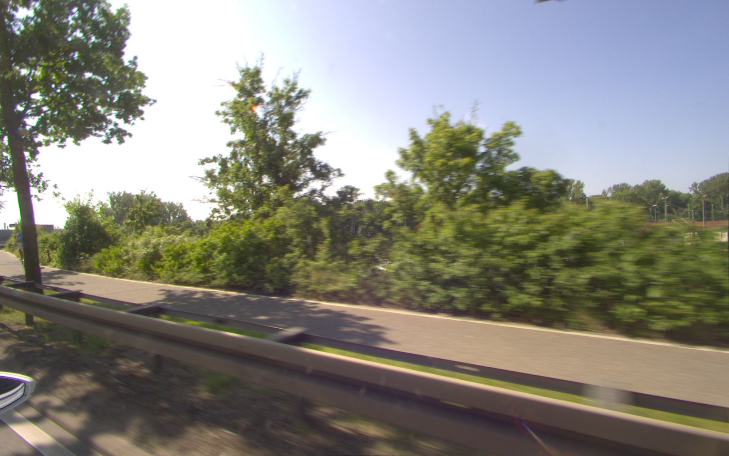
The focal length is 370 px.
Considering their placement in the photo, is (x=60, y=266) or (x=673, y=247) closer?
(x=673, y=247)

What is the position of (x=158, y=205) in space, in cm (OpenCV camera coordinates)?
(-1302, -177, 2352)

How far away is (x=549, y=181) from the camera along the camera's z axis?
7857 millimetres

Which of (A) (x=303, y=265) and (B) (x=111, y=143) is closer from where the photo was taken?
(A) (x=303, y=265)

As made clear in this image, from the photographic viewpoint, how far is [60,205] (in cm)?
2108

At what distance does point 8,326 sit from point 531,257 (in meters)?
7.99

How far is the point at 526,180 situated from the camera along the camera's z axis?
859 cm

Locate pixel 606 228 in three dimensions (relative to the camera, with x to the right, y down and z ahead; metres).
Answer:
(3.24, -0.08, 5.00)

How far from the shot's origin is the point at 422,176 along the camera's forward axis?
30.6 feet

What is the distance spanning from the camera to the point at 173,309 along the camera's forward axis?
22.8ft

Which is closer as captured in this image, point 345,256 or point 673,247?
point 673,247

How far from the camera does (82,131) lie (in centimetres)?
876

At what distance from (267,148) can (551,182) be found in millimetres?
7557

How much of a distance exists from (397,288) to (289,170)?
6227 millimetres

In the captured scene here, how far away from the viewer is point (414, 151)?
858 centimetres

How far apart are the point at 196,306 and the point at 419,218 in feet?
16.4

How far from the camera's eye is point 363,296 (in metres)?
6.83

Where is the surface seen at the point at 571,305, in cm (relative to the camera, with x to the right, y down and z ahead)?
(296, 97, 532)

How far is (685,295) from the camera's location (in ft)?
14.6

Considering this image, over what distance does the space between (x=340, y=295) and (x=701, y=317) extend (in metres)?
5.15

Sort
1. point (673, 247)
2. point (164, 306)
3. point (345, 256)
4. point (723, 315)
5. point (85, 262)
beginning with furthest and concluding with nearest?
point (85, 262) → point (345, 256) → point (164, 306) → point (673, 247) → point (723, 315)

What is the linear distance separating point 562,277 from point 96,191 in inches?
748

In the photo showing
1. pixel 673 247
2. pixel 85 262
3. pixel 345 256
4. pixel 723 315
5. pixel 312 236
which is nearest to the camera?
pixel 723 315
